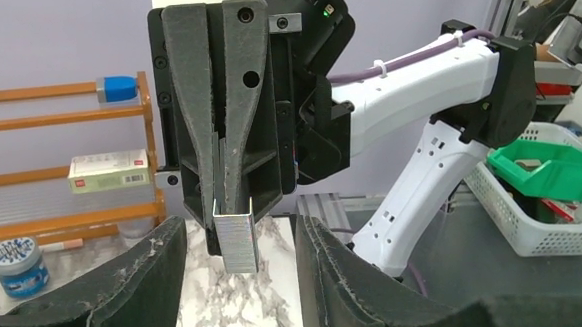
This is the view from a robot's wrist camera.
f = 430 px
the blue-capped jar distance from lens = 0.613 metres
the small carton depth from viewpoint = 0.623 metres
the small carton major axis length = 0.111 metres
